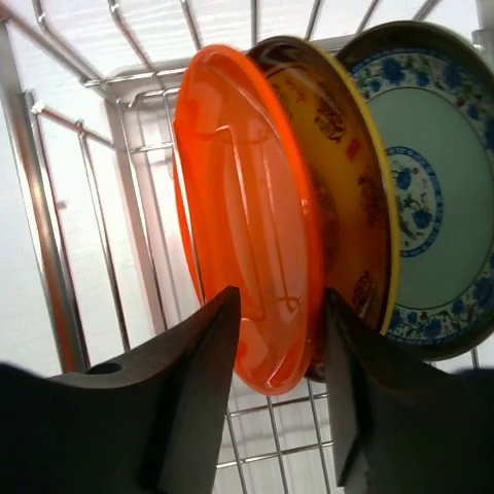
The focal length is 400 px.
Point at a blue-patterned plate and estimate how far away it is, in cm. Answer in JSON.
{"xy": [453, 131], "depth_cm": 16.3}
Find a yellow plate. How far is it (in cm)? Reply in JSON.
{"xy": [324, 107], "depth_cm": 15.9}
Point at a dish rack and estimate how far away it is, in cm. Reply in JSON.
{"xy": [281, 455], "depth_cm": 28.6}
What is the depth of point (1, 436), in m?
0.04
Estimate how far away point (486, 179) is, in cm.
15.4
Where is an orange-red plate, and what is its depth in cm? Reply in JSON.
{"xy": [245, 170], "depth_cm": 17.2}
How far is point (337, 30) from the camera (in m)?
0.28
